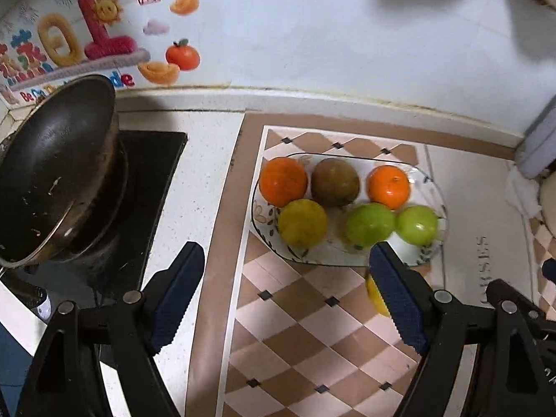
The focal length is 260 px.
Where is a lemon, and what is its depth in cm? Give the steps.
Position in the image: (303, 222)
Edge pixels: (277, 223), (327, 223)
Size in the image = 327 − 277 = 50 px
Actual size ≈ 5.8 cm
Distance from the camera = focal length × actual size / size in the image = 260 × 5.8 / 50 = 30.2 cm
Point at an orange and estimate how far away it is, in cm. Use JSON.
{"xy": [388, 187], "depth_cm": 31.2}
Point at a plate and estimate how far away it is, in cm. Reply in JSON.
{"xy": [333, 251], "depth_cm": 31.1}
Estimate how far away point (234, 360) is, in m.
0.248
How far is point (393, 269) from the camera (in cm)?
9.1
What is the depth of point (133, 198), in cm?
35.4
